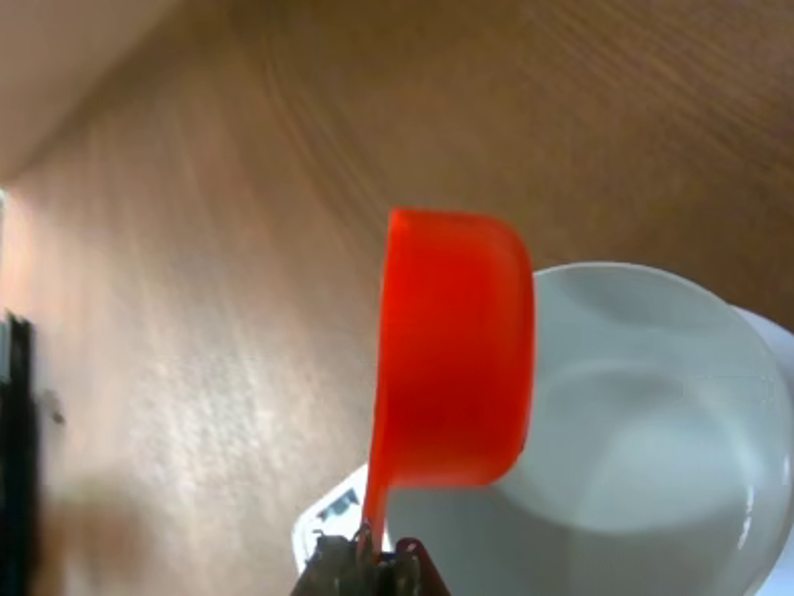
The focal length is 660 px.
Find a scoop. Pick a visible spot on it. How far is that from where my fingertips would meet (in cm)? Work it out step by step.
Where the fingertips would meet: at (380, 571), depth ≈ 9.5 cm
Scoop: at (457, 308), depth ≈ 10.7 cm
Ahead = object depth - fingertip depth = 10.7 - 9.5 = 1.2 cm
Right of the fingertips ≈ 1.2 cm
Down from the fingertips ≈ -3.8 cm
Total distance = √(ahead² + right² + down²) = √(1.2² + 1.2² + (-3.8)²) = 4.2 cm
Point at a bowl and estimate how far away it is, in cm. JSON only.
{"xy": [605, 554], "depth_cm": 20.8}
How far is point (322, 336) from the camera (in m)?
0.391
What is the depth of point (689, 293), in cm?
18.6
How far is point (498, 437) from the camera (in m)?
0.108
